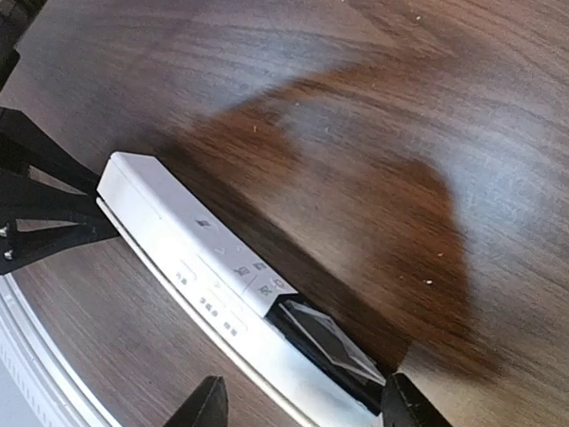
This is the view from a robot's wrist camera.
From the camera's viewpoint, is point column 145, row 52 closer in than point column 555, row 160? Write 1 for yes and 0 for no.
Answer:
0
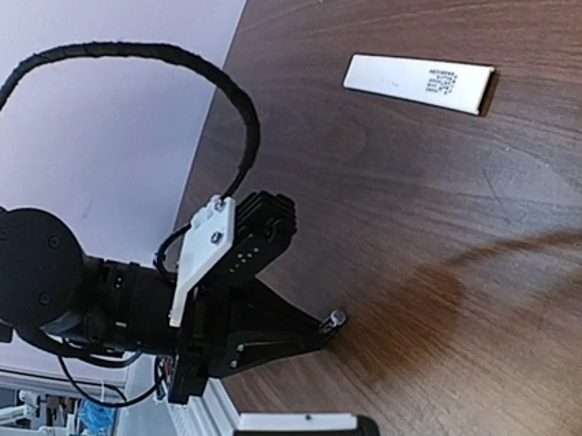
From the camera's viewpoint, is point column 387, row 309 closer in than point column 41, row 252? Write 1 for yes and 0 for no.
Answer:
0
